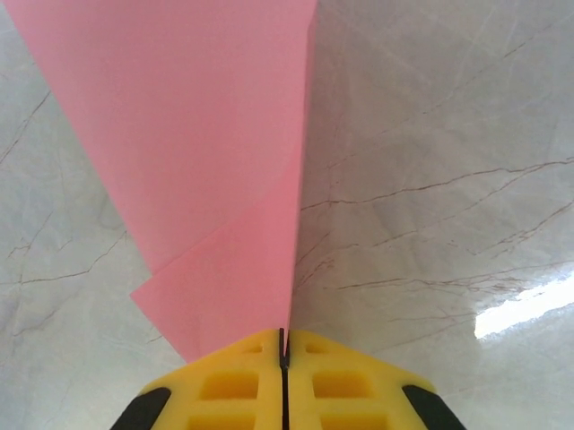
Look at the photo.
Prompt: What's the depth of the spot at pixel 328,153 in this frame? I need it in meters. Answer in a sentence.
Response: Relative to the camera, the spot at pixel 328,153 sits at a depth of 0.095 metres.

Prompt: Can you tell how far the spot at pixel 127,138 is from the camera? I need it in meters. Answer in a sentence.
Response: The z-distance from the camera to the spot at pixel 127,138 is 0.108 metres.

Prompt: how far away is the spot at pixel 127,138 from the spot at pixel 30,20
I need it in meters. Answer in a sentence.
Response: From the spot at pixel 30,20 to the spot at pixel 127,138 it is 0.052 metres.

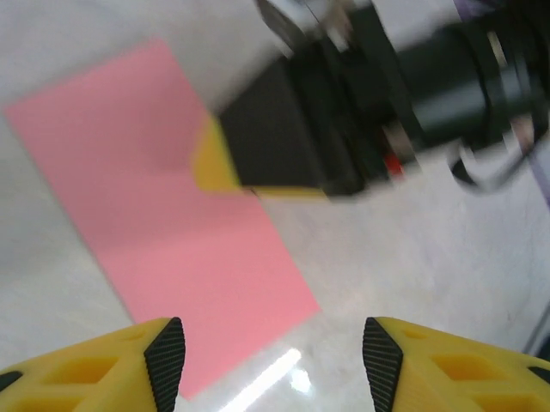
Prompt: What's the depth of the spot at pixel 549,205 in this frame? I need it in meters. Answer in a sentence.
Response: Relative to the camera, the spot at pixel 549,205 sits at a depth of 0.535 metres.

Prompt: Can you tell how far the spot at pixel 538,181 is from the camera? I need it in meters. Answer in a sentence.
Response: The z-distance from the camera to the spot at pixel 538,181 is 0.546 metres.

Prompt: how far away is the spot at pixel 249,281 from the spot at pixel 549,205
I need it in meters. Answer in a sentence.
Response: From the spot at pixel 549,205 to the spot at pixel 249,281 it is 0.554 metres.

